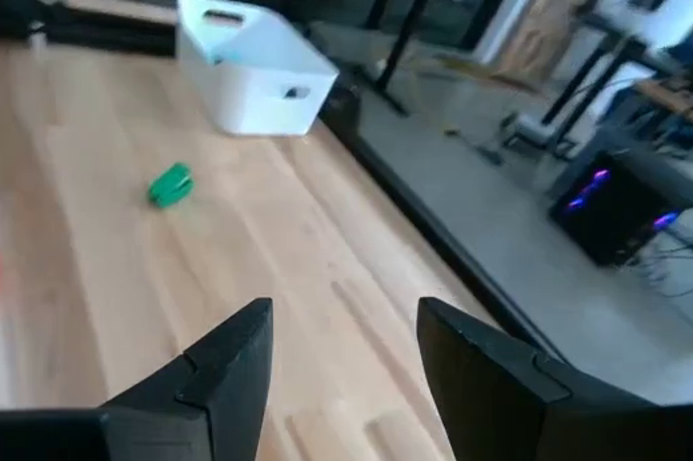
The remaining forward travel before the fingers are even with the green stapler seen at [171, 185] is 25.1 centimeters.
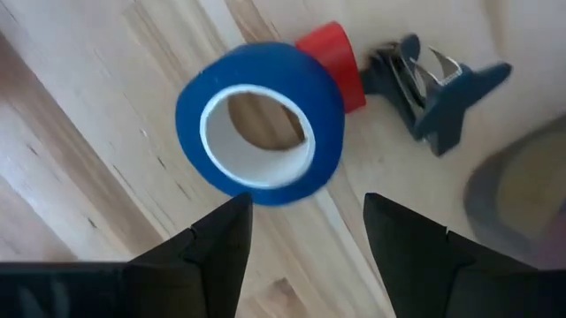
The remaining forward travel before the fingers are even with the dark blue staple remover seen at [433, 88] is 0.5 centimeters.
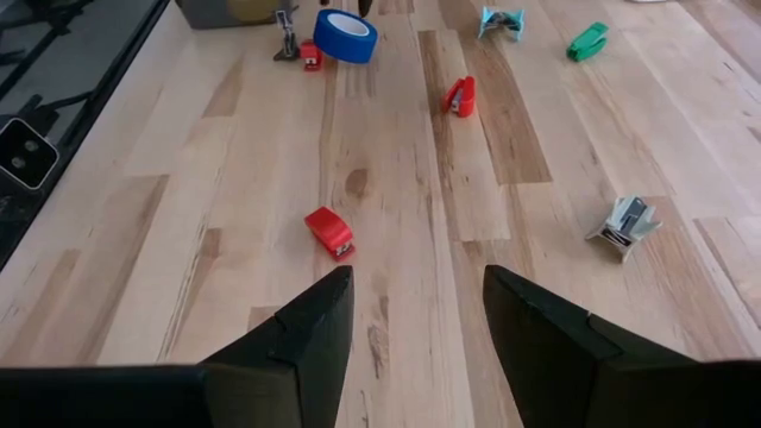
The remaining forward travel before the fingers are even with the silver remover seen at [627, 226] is 13.3 centimeters.
